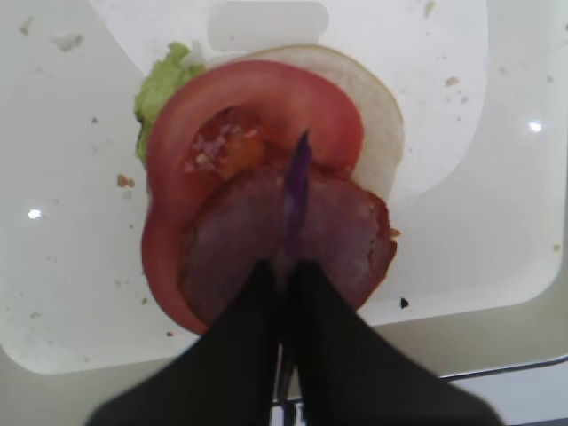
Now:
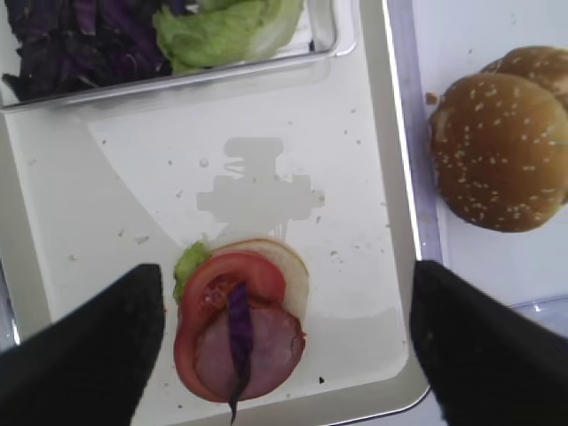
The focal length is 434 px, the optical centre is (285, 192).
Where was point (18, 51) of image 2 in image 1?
out of view
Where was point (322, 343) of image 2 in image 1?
[410, 245]
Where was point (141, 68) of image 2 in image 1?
out of view
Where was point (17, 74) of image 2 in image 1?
out of view
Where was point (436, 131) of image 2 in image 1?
out of view
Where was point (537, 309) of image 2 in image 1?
out of view
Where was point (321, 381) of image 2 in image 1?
[404, 304]
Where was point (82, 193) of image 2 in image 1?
out of view
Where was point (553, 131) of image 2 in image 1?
out of view
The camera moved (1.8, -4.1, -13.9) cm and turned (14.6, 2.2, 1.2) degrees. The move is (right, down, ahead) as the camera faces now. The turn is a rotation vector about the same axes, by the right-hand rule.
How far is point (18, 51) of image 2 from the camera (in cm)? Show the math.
Match in image 1: out of view, so can't triangulate
Depth by eye ≈ 25.5 cm
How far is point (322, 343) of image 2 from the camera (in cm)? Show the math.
Match in image 1: (410, 245)
Lens distortion: small
With the camera's turn undone = (410, 245) rotated by (-14.6, -2.2, -1.2) degrees = (402, 360)
Shift in x = 402 - 322 = 80 px
Pixels from centre = 402 - 285 = 117 px
Depth = (focal length * move right - pixels from centre * move ahead) / shift = (434 * 1.8 - 117 * (-13.9)) / 80 = (781.2 - (-1626.3)) / 80 = 2407.5 / 80 = 30.1 cm
